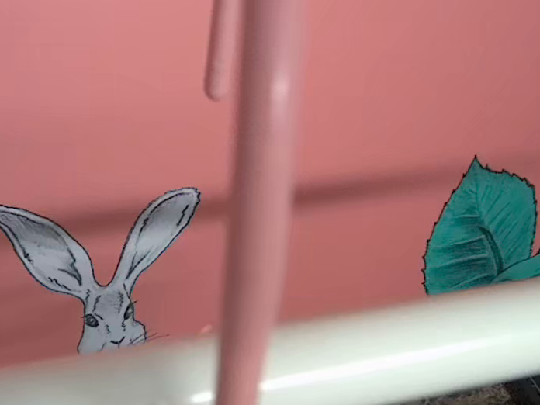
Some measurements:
From the viewpoint of this photo, the surface at (407,0) is 44 centimetres away.
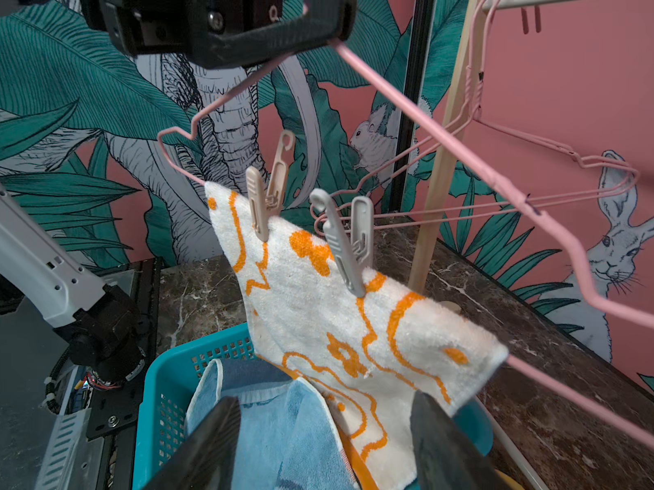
From the viewpoint of this photo, the surface at (397,310) is 16 centimetres away.
